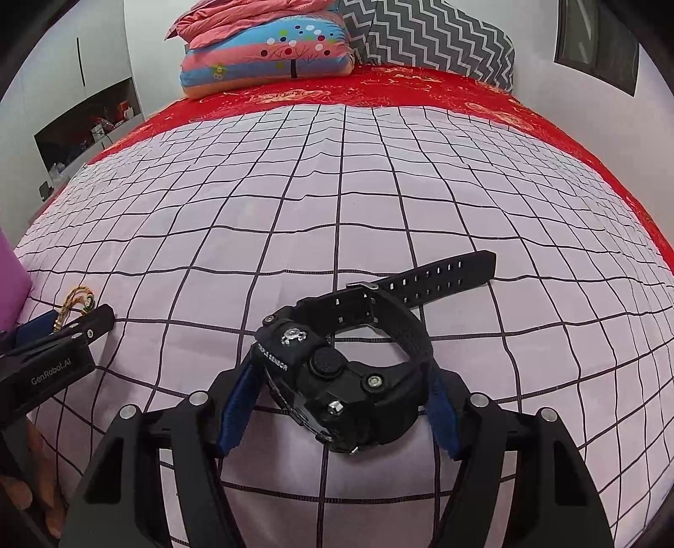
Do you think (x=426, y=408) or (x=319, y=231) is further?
(x=319, y=231)

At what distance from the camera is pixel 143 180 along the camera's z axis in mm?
249

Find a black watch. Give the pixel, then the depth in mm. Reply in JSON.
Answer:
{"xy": [337, 388], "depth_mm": 76}

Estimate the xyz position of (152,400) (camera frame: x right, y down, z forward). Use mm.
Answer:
(-96, 58, 98)

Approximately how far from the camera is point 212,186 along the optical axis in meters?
0.22

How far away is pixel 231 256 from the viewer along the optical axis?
0.16 metres

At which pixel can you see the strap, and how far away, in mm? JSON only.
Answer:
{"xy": [438, 274], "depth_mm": 129}

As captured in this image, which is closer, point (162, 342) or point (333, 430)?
point (333, 430)

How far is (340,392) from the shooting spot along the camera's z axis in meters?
0.07

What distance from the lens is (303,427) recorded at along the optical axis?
0.10 m

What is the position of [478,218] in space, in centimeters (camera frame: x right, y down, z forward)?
(11.1, -5.5, 17.9)

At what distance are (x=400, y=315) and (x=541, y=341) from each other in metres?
0.09

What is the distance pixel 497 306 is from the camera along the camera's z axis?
0.13m

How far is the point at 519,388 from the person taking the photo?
9.8cm

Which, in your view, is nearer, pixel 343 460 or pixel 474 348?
pixel 343 460

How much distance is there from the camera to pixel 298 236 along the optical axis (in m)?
0.17

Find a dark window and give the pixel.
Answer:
(598,42)

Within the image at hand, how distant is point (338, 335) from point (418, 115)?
424mm

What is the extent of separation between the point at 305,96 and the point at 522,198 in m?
0.53

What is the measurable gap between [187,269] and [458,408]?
0.17m
